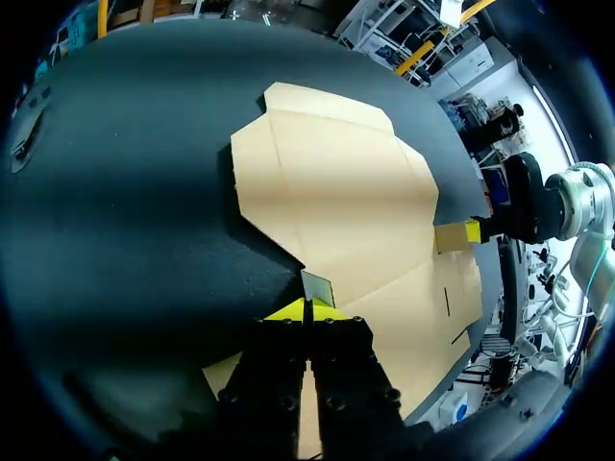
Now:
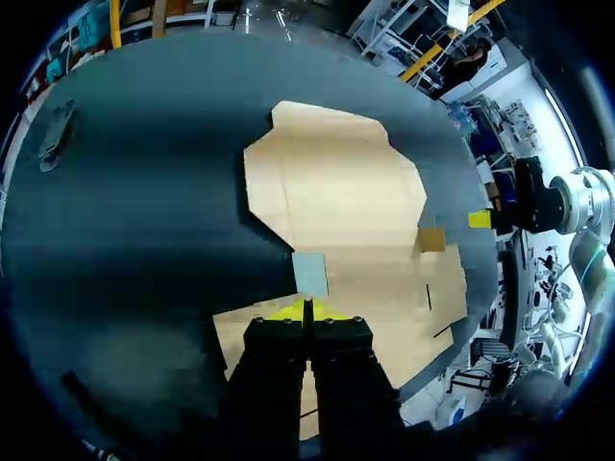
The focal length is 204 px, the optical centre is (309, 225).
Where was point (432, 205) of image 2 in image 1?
[444, 201]
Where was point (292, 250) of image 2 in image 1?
[296, 260]
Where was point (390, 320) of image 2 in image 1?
[410, 332]
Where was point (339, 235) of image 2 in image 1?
[351, 239]
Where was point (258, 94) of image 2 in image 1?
[249, 80]
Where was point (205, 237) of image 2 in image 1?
[183, 249]
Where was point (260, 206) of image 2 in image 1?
[253, 205]
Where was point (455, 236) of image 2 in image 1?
hidden
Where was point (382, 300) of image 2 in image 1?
[402, 311]
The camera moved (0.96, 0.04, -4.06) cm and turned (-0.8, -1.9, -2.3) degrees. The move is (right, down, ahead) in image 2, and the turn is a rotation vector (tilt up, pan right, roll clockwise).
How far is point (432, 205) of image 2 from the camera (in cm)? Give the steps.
Match in image 1: (444, 201)
Lens distortion: too large to triangulate
Depth ~ 30.0 cm
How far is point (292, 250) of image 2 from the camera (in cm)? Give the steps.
Match in image 1: (296, 260)
Lens distortion: small
With the camera's turn undone = (296, 260) rotated by (0.8, 1.9, 2.3) degrees = (301, 257)
Shift in x = 301 - 292 = 9 px, too small to triangulate
Depth ~ 18.6 cm
